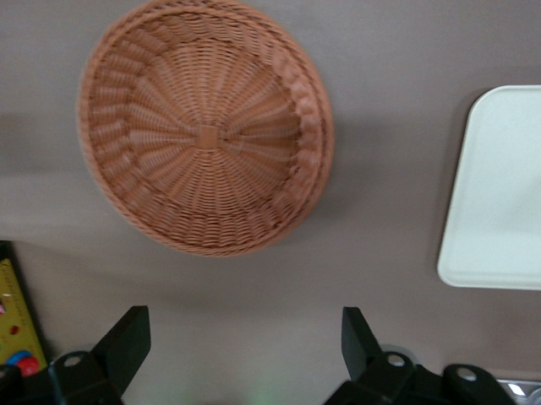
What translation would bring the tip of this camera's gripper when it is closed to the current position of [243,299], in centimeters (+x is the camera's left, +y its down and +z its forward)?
(3.3, 9.3, 34.9)

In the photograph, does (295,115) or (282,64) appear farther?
(295,115)

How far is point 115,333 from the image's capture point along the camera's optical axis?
0.122 meters

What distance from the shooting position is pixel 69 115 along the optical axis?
42.7 cm

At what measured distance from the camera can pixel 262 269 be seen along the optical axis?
48.9 centimetres

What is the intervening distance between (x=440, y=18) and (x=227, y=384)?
2.069 ft

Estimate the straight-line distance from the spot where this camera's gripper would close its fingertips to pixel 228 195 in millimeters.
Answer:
284

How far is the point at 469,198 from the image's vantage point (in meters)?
0.417

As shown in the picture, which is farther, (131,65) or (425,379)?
(131,65)

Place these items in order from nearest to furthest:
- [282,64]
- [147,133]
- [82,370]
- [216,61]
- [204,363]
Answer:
[82,370]
[282,64]
[216,61]
[147,133]
[204,363]

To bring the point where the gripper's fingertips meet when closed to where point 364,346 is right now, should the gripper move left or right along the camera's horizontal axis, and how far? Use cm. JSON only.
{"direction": "right", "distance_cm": 4.4}

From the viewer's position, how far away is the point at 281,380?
1.873ft

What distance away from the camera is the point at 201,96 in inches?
15.53

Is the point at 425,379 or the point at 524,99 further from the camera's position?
the point at 524,99

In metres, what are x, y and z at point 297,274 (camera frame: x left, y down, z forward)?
(-0.036, 0.100, 0.486)

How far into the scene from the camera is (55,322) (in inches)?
22.39

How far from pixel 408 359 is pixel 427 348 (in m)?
0.489

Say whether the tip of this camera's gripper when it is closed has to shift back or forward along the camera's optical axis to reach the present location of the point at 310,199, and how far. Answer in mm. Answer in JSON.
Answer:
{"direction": "forward", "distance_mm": 219}

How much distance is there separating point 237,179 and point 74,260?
12.07 inches

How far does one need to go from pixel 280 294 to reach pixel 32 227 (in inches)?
15.48

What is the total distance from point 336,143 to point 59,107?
361 mm

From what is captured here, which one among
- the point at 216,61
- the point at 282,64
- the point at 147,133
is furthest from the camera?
the point at 147,133

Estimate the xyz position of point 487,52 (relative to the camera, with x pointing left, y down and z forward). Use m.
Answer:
(-0.234, -0.169, 0.356)

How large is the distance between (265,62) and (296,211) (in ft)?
0.567

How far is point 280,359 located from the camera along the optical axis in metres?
0.552

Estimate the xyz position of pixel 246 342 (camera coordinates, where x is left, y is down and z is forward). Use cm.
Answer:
(4.4, 22.7, 54.6)

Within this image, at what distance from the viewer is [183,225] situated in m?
0.437
